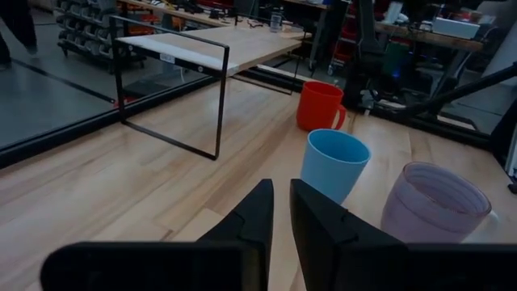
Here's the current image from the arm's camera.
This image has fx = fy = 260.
Input: How far are you from the blue cup near column 333, row 165? Measure from the fingertips. Round it. Spell it out.
Output: Eight inches.
